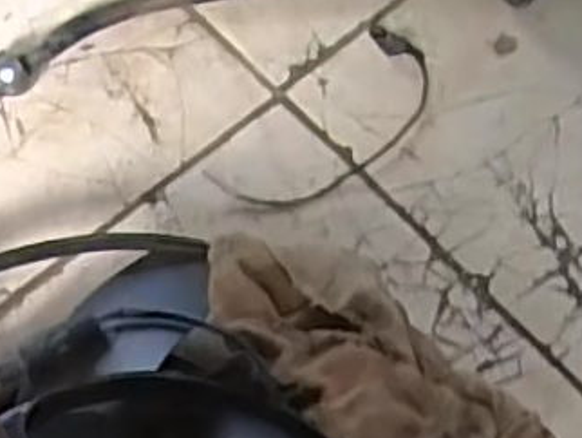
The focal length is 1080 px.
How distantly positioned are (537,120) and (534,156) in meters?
0.028

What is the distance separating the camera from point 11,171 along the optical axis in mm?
738

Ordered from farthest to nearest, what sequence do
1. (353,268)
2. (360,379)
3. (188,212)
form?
(188,212)
(353,268)
(360,379)

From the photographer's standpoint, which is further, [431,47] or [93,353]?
[431,47]

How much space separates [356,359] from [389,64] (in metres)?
0.263

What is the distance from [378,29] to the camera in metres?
0.779

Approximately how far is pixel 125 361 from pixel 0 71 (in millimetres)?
231

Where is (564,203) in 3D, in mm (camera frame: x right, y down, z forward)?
(186, -10, 747)

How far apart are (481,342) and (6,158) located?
34.6 centimetres

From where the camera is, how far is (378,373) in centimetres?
58.6

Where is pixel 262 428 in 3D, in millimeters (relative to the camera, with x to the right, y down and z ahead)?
(-17, 125, 642)

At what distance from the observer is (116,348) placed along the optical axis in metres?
0.647

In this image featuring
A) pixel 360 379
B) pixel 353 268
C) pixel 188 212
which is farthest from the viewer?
pixel 188 212

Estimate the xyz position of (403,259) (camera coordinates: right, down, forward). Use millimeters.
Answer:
(75, 27, 727)

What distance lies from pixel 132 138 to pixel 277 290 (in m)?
0.176

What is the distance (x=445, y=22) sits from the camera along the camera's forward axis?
2.596ft

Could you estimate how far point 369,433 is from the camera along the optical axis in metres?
0.568

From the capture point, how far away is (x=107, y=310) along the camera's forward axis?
645 millimetres

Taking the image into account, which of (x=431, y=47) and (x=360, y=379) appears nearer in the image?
(x=360, y=379)

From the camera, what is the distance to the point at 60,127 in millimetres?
752

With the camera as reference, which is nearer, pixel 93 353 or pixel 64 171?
pixel 93 353

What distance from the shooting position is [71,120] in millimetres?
755

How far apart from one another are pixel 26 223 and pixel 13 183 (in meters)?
0.032
